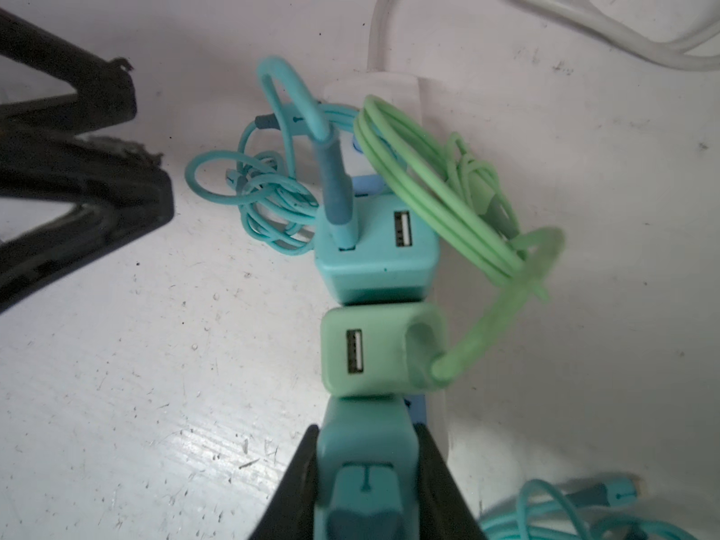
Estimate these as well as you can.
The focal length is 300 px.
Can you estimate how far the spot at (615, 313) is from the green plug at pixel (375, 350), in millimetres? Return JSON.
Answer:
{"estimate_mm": 142}
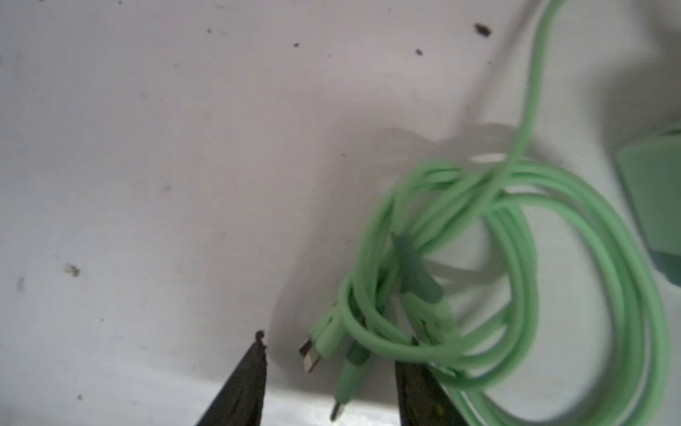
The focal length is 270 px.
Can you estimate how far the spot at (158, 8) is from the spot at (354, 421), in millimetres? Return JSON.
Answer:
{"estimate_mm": 163}
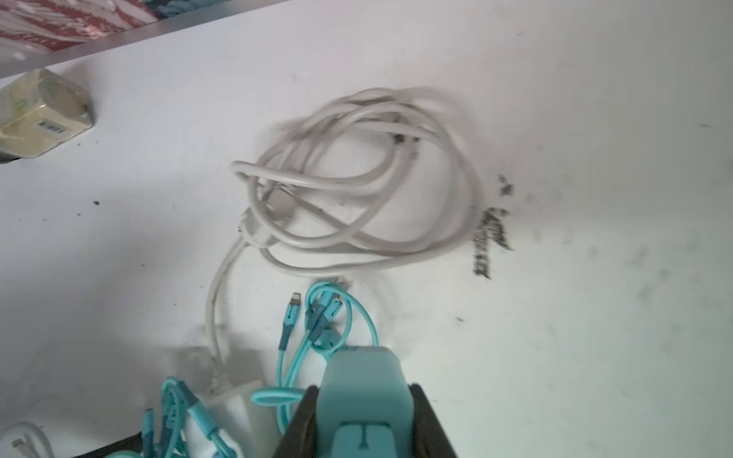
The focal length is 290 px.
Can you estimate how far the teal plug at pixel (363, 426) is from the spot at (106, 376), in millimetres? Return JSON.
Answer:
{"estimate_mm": 300}
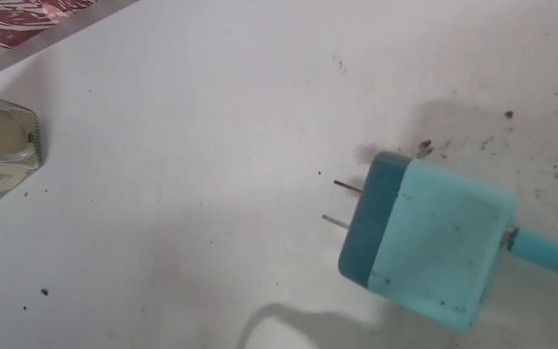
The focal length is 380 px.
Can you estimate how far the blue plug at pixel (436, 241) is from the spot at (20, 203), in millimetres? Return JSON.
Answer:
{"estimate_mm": 294}
